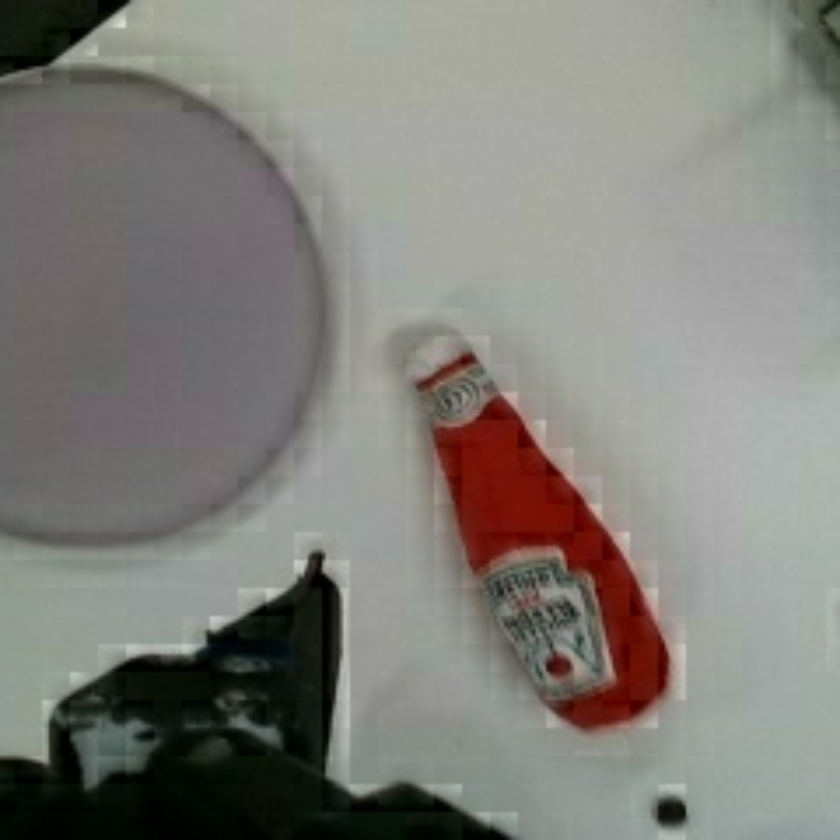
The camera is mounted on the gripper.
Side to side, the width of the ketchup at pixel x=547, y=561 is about 5.9 cm.
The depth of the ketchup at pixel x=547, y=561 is 50.3 cm.
